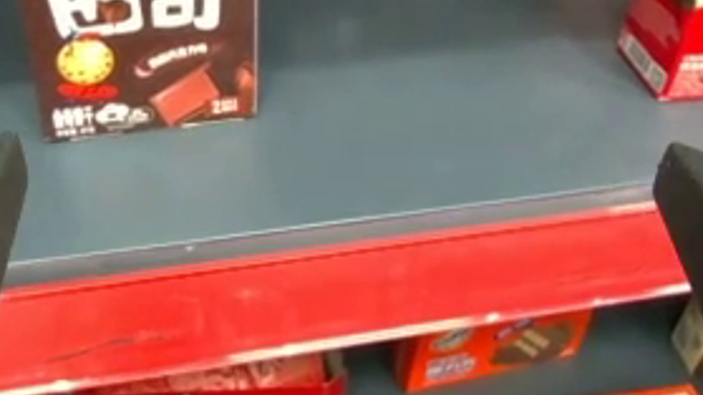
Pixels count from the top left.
If I drew a straight line from point (13, 46) to point (691, 99), how long would it be?
(A) 28.3 centimeters
(B) 14.5 centimeters
Answer: A
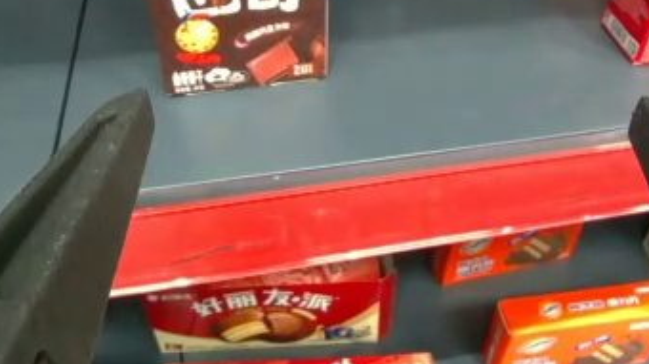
If I drew a straight line from point (592, 252) to point (188, 342), how long would it be?
(A) 70.6 centimeters
(B) 41.3 centimeters
Answer: B
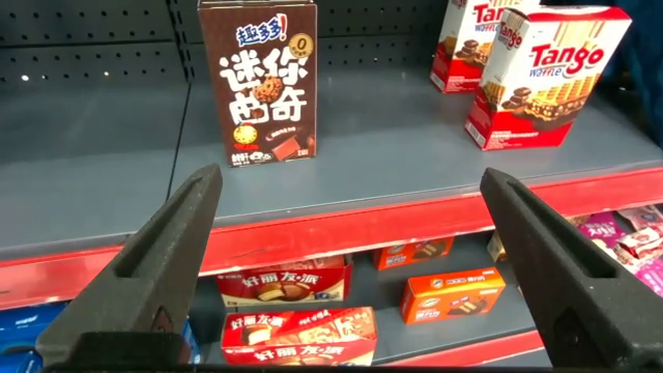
If I drew a straight line from the red shelf lip at (363, 233) to point (618, 224), how long would it be?
(A) 61.9 centimeters
(B) 131.7 centimeters
(C) 192.0 centimeters
(D) 90.3 centimeters
Answer: A
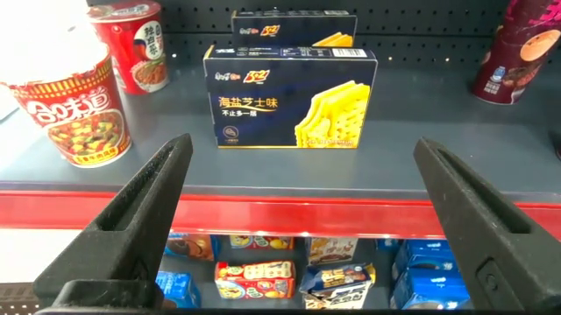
If I drew a straight line from the red price rail at (280, 214) to point (475, 198), how long would it be?
(A) 7.7 centimeters
(B) 12.5 centimeters
(C) 32.6 centimeters
(D) 20.2 centimeters
Answer: D
